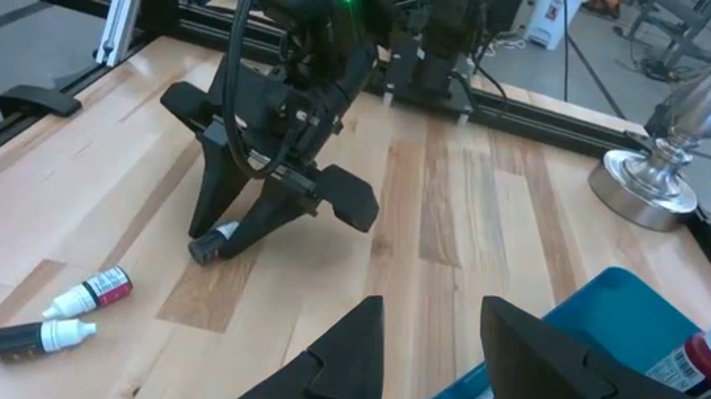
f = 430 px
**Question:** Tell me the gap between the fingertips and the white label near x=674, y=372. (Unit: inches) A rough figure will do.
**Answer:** 11 in

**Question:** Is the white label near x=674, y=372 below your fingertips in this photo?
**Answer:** yes

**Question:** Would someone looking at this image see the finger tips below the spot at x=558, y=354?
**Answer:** no

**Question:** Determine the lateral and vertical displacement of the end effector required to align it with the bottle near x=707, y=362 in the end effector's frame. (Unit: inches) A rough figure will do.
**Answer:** right by 8 in, then down by 5 in

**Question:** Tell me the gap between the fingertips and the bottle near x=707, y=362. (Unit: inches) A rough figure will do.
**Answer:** 10 in

